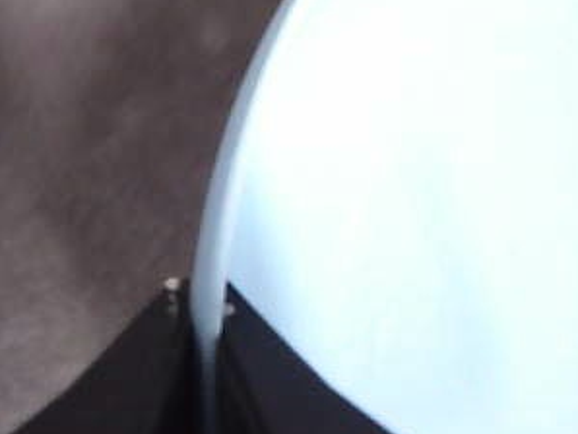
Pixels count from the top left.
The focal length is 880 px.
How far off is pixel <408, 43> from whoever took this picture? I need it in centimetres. 17.9
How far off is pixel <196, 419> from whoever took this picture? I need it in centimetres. 12.3
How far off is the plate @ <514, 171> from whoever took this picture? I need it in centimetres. 20.1
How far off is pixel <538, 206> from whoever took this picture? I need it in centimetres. 20.6
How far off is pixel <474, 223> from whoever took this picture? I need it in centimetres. 19.4
